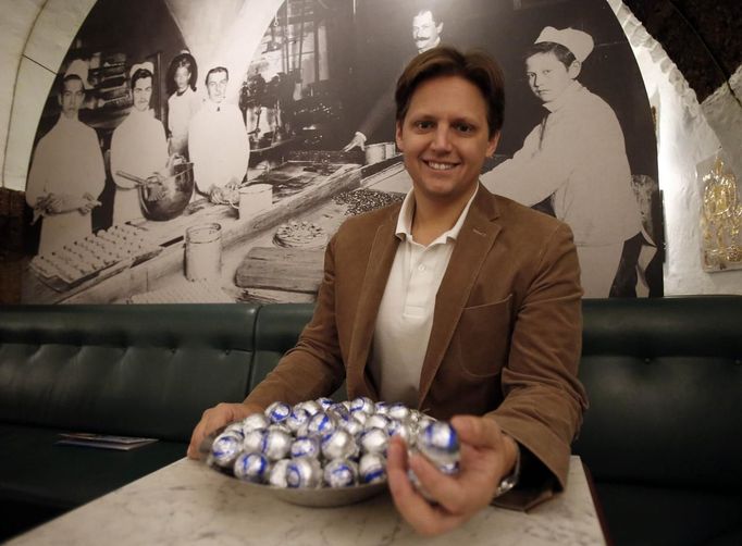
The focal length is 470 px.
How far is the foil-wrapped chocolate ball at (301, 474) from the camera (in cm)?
58.3
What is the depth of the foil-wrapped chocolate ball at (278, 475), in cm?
58.9
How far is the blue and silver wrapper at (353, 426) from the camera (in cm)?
65.6
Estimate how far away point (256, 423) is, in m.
0.705
